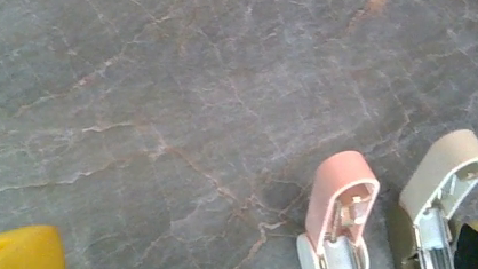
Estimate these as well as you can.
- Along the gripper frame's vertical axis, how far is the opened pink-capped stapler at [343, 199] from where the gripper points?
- 4.9 centimetres down
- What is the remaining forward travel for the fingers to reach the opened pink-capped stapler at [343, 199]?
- 7.2 centimetres
